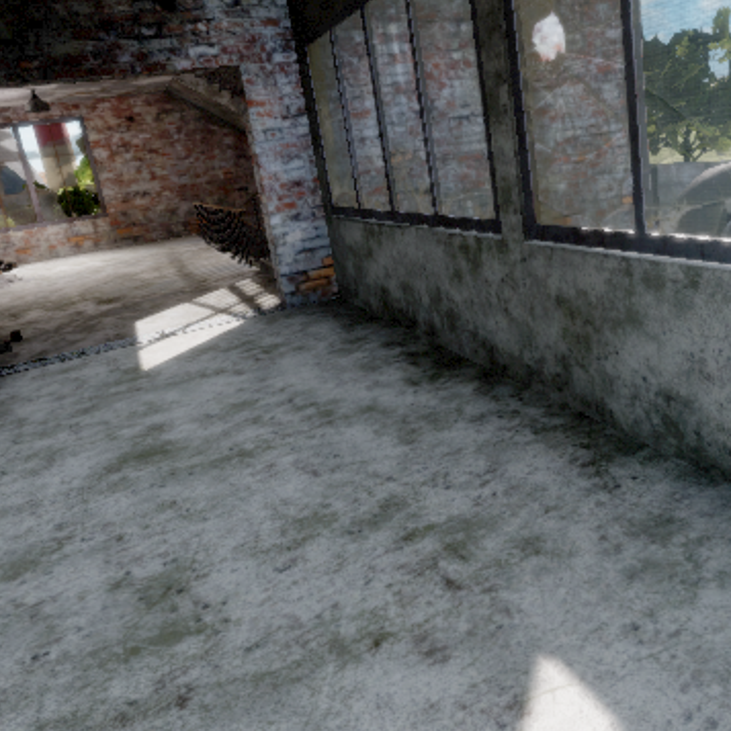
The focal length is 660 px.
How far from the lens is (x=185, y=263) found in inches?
424

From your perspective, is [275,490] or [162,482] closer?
[275,490]

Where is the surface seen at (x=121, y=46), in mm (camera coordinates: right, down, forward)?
(-1943, -2598, 5315)

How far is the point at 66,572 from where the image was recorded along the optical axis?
104 inches

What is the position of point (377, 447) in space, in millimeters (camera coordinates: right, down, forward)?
(74, 368, 3136)

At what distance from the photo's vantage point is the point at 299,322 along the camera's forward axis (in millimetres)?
5737

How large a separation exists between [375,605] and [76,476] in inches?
78.6

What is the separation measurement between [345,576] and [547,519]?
0.73 meters

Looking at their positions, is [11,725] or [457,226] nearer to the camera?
[11,725]

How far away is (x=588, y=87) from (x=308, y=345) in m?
4.52

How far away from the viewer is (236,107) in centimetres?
1308

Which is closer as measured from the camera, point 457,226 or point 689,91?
point 457,226

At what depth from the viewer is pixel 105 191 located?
14.9 meters

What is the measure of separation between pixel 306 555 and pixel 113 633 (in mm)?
621

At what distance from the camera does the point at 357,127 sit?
6101 mm

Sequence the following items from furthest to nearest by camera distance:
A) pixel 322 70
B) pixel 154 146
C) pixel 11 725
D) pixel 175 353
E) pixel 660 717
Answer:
1. pixel 154 146
2. pixel 322 70
3. pixel 175 353
4. pixel 11 725
5. pixel 660 717

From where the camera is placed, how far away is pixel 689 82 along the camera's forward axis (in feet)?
82.3

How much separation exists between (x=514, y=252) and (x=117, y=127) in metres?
13.8

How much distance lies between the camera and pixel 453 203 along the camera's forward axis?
21.7 feet

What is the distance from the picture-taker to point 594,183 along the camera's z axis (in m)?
7.16

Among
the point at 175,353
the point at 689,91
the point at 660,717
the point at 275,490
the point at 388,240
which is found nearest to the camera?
the point at 660,717

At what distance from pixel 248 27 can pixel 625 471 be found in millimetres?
4972

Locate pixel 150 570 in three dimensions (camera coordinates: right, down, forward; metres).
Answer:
(-0.75, 0.71, 2.55)
